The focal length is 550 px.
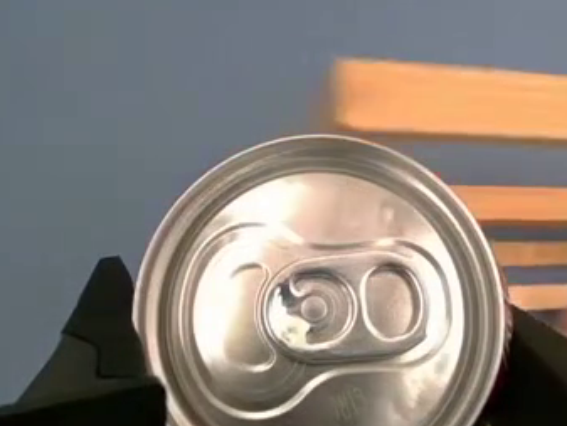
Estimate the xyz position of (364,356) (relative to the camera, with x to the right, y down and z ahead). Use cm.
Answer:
(1.2, 2.2, 8.2)

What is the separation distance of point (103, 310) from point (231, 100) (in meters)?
0.24

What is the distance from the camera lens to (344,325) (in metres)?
0.08

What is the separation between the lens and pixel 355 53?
0.34 metres

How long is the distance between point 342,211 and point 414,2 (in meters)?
0.30

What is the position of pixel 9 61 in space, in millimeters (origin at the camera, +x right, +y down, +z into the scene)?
(-144, -79, 297)

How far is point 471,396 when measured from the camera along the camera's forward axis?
0.259 ft

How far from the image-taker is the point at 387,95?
148mm

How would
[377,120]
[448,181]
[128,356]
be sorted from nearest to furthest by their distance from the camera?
1. [128,356]
2. [377,120]
3. [448,181]

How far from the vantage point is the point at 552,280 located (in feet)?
1.08

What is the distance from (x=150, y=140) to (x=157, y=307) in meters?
0.23

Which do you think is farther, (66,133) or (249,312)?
(66,133)

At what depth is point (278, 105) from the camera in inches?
12.57

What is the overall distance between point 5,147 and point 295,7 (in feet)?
0.59

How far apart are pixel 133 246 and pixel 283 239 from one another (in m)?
0.22

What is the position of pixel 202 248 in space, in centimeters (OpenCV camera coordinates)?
(-1.3, 0.6, 8.7)

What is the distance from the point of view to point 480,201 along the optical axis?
0.991 ft

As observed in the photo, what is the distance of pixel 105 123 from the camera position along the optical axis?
0.30 m

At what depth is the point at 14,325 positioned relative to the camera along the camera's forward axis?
0.893ft

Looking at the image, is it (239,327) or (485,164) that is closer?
(239,327)

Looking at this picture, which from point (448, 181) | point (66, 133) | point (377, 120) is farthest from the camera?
point (448, 181)

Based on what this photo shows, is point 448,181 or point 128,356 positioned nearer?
point 128,356
